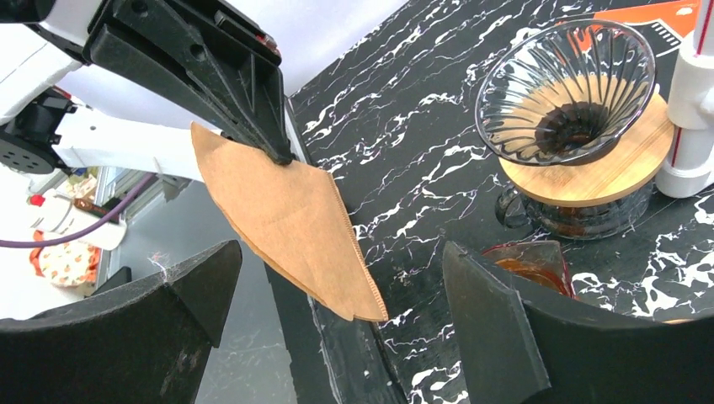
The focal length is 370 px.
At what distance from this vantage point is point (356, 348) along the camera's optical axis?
42.1cm

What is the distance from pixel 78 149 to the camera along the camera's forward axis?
1.432 ft

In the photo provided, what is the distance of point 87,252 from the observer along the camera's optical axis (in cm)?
223.1

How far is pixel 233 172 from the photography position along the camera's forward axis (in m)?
0.187

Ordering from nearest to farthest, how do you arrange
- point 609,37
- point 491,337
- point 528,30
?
1. point 491,337
2. point 609,37
3. point 528,30

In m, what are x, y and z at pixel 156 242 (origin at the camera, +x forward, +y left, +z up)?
(0.758, 0.421, -0.077)

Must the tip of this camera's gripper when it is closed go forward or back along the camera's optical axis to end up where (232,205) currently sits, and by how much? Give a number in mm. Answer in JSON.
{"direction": "forward", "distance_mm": 25}

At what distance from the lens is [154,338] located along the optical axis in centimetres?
8.7

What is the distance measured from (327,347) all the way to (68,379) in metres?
0.405

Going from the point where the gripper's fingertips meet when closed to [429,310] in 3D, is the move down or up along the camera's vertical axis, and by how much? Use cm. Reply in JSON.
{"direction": "down", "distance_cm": 9.6}

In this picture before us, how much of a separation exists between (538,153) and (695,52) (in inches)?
3.72

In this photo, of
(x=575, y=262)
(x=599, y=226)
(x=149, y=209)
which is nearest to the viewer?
(x=599, y=226)

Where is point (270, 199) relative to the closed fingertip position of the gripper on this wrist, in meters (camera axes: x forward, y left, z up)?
(0.047, 0.039, 0.021)

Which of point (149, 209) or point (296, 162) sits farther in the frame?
point (149, 209)

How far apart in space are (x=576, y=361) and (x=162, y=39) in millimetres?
231

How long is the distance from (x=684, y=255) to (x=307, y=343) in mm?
392

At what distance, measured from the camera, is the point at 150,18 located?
19.2 centimetres

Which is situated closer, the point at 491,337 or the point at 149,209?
the point at 491,337

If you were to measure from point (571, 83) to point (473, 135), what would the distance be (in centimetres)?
18.6

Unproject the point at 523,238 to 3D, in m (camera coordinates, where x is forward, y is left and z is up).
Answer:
(0.379, -0.172, -0.034)

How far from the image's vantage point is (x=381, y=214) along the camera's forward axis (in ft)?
1.596

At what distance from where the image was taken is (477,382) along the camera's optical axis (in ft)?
0.355

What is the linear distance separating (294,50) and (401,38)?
0.216m

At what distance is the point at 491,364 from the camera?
0.319 feet

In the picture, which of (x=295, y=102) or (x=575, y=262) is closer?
(x=575, y=262)

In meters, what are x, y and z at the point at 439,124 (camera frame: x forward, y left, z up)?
(0.504, -0.114, 0.113)

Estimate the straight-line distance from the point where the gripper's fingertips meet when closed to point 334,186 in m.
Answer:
0.110
